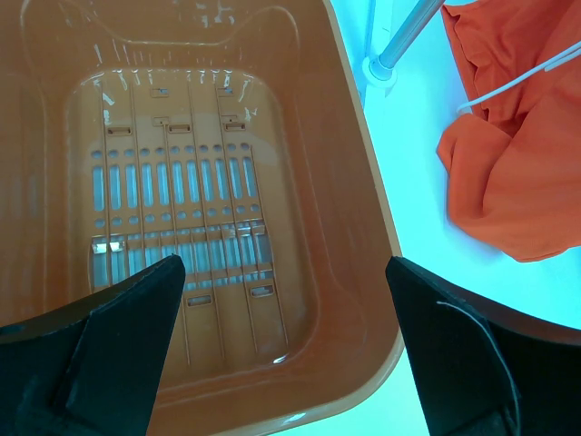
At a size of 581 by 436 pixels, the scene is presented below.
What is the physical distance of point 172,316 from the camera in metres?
0.137

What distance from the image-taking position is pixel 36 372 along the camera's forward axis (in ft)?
0.209

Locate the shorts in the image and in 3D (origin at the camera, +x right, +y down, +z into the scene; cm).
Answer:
[517,182], at (27.7, -4.8, 43.0)

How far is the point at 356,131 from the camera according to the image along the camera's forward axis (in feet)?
0.932

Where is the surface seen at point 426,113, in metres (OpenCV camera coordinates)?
(0.200, -0.160, 0.524)

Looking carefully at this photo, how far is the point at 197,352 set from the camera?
0.342m

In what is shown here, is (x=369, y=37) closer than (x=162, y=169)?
No

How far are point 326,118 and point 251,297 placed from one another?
19.5 centimetres

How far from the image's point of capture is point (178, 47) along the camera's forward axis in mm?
390

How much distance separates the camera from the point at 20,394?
0.201 feet

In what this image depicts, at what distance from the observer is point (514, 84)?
0.495 meters

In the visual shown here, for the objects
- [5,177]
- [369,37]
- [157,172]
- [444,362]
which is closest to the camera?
[444,362]

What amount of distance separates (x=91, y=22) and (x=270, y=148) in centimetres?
21.7

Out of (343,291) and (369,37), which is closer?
(343,291)

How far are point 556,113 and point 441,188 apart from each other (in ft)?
0.500

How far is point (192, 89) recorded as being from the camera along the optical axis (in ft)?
1.379

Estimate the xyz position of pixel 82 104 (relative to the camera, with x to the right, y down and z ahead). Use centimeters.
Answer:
(-22.9, -12.8, 38.2)

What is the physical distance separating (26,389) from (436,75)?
0.620 m
